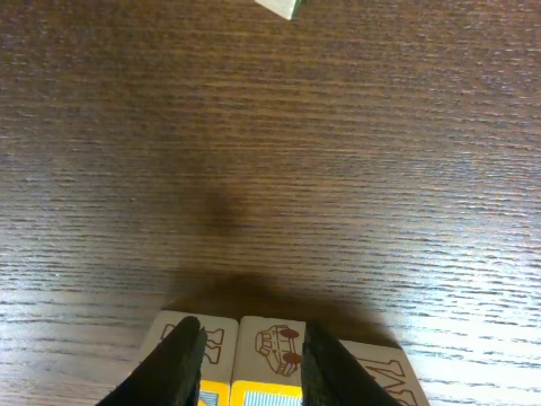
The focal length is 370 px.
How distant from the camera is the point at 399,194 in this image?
117mm

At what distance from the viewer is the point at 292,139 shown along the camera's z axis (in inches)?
4.41

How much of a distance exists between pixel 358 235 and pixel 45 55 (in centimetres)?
11.1

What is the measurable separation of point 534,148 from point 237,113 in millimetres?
89

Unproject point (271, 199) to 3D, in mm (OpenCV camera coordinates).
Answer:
(0, -1, 118)

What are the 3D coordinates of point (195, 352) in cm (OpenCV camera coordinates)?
(-1.8, 3.6, 8.8)

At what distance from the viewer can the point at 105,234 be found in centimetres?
12.2

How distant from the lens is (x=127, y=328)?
0.134m

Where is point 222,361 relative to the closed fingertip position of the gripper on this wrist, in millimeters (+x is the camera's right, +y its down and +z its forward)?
(-9, 14, 17)

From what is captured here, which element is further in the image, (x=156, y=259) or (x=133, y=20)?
(x=156, y=259)

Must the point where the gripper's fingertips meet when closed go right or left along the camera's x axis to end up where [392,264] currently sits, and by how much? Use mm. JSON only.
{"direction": "right", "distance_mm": 47}

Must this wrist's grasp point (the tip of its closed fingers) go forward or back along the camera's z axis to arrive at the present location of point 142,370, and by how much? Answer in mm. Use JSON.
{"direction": "back", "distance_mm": 31}

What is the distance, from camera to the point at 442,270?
0.412 ft

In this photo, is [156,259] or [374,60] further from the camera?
[156,259]

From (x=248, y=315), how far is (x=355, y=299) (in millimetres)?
38

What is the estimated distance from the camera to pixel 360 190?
0.383 feet

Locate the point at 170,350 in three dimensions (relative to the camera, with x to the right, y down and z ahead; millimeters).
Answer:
(-20, 30, 73)

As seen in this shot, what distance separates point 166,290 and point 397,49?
0.351 feet

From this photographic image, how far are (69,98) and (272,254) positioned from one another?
8.1 centimetres

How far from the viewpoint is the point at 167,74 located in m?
0.106

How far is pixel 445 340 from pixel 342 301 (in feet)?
0.134

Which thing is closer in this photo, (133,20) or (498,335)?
(133,20)

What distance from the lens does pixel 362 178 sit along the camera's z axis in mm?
116

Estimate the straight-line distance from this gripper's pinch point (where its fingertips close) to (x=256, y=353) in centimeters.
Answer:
2.4

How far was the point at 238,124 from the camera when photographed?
111mm
